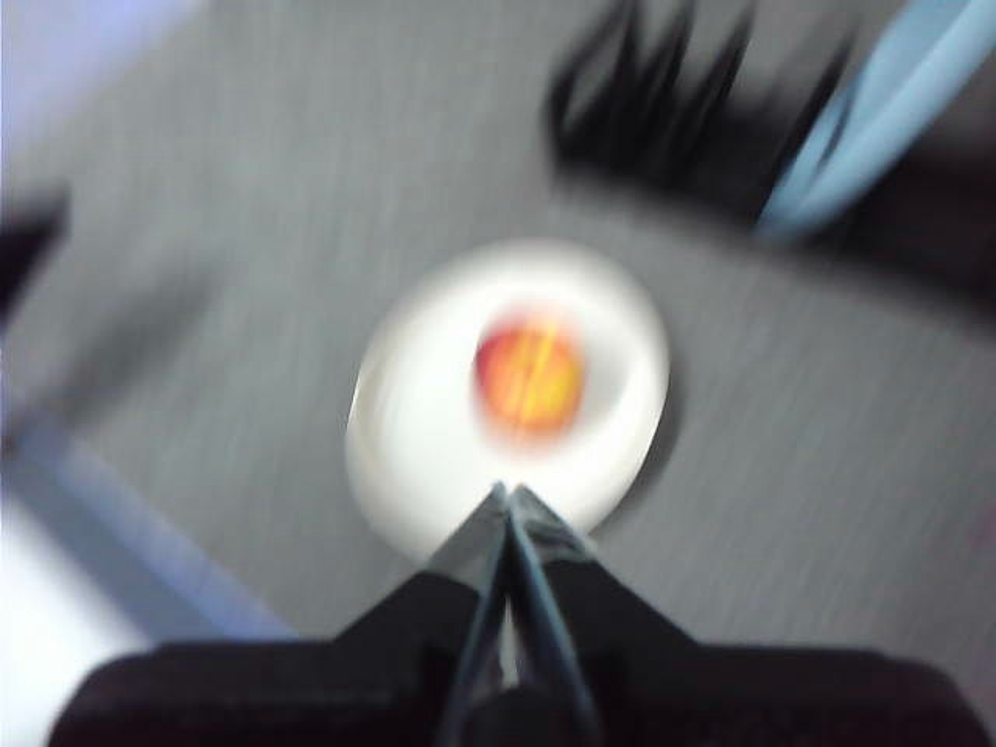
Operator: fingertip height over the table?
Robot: 10.8 in
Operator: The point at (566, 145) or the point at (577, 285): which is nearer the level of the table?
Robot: the point at (577, 285)
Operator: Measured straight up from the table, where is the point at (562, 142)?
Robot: 1.7 in
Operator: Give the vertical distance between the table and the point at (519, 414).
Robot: 2.1 in
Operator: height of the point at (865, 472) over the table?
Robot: 0.0 in
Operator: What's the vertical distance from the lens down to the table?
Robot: 15.7 in
